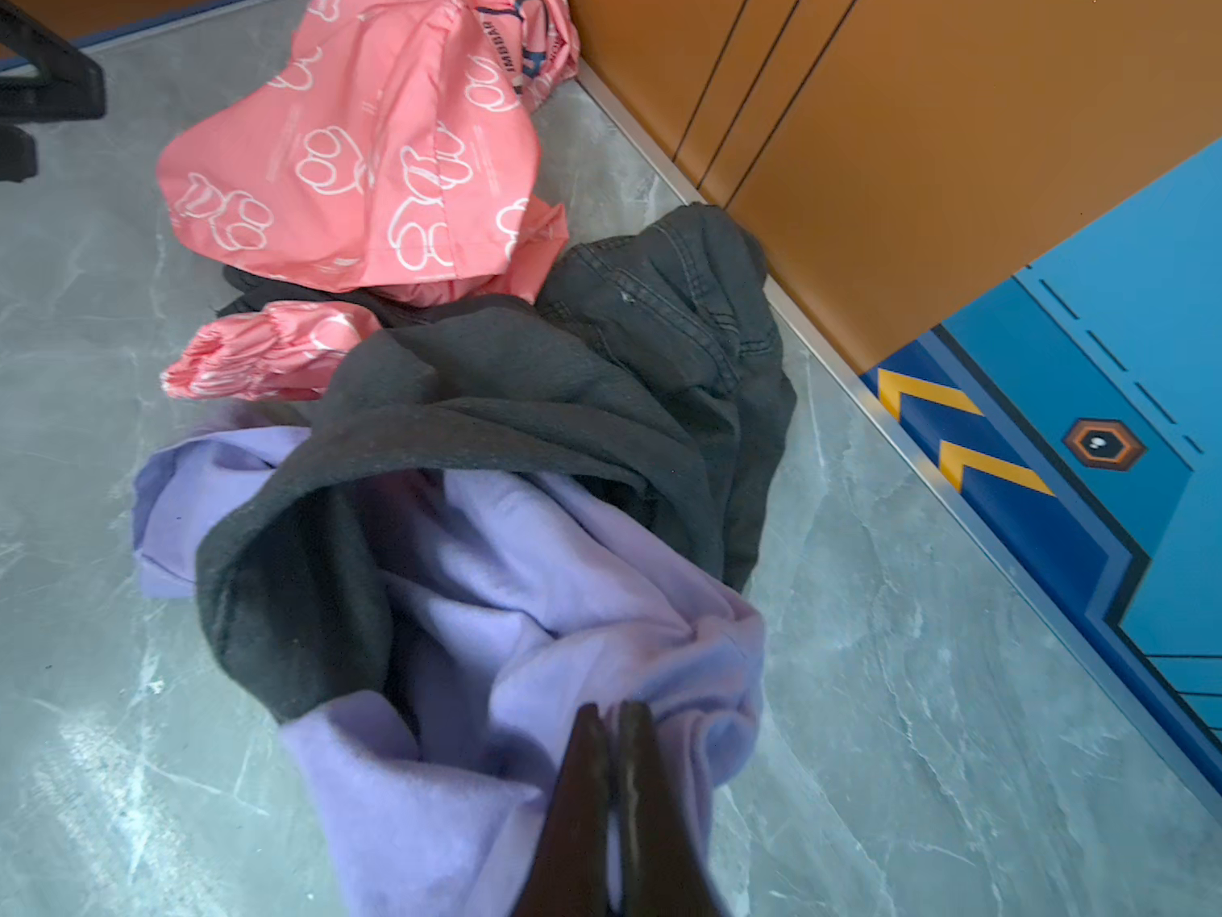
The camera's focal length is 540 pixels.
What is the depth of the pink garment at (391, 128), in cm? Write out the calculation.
Actual size ~ 20.9 cm
Endpoints: (191, 128), (533, 128)
Size in the image = 533 - 191 = 342 px
Distance = focal length * actual size / size in the image = 540 * 20.9 / 342 = 33.0 cm
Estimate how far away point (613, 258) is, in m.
0.360
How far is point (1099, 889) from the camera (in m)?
0.407
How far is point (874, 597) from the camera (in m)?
0.436
